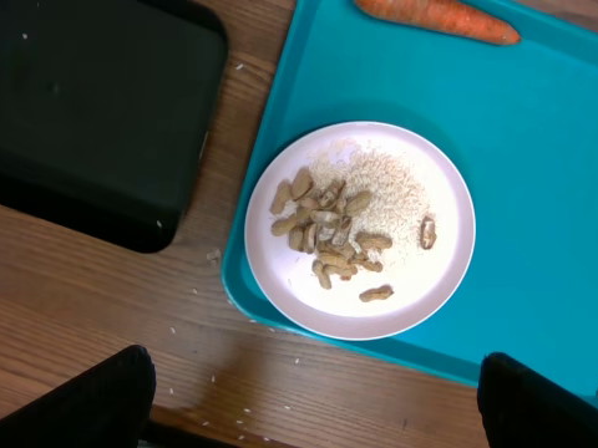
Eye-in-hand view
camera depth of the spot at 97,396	74 mm.
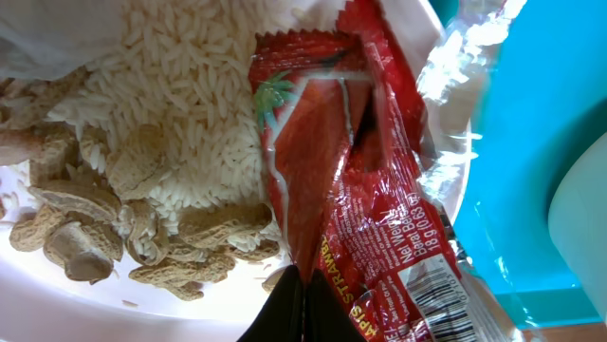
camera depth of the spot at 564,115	119 mm.
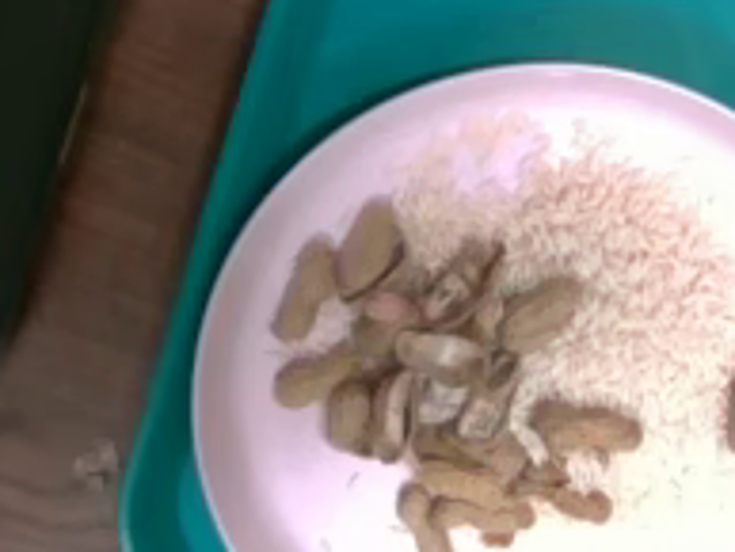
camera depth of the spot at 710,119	314 mm.
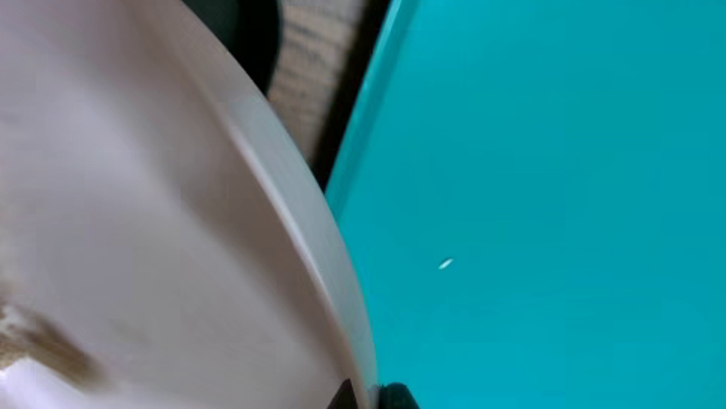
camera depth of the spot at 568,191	226 mm.
